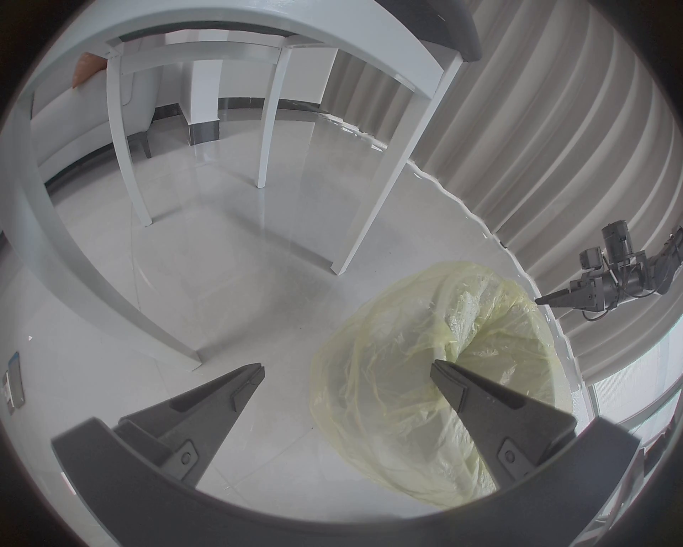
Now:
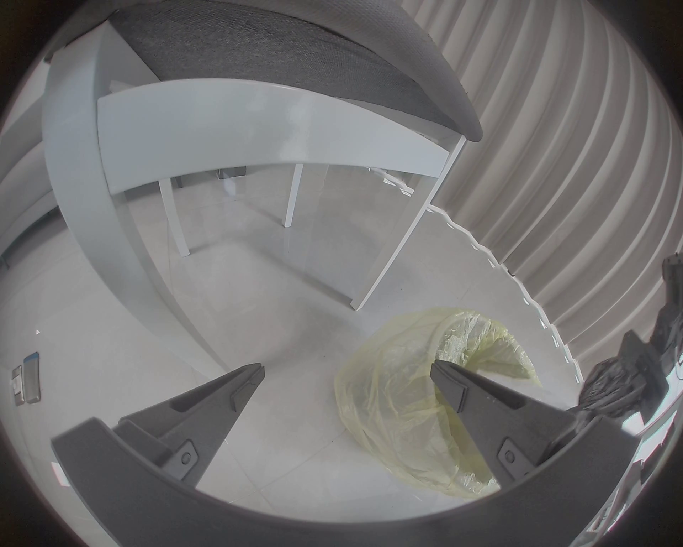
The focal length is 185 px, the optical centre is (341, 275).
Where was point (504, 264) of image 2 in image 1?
[496, 235]
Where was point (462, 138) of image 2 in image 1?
[458, 56]
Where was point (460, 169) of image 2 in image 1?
[453, 135]
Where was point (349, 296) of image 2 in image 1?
[330, 259]
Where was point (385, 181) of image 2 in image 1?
[373, 146]
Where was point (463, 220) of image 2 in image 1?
[455, 188]
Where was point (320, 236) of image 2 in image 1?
[298, 196]
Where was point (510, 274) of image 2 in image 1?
[502, 245]
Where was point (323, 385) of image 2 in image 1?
[300, 363]
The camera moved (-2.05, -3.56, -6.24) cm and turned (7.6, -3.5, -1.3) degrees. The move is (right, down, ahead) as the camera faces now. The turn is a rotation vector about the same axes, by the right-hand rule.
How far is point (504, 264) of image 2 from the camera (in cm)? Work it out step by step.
Match in image 1: (496, 235)
Lens distortion: too large to triangulate
Depth ≈ 104.3 cm
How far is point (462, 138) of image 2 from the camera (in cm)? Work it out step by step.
Match in image 1: (458, 56)
Lens distortion: too large to triangulate
Depth ≈ 18.4 cm
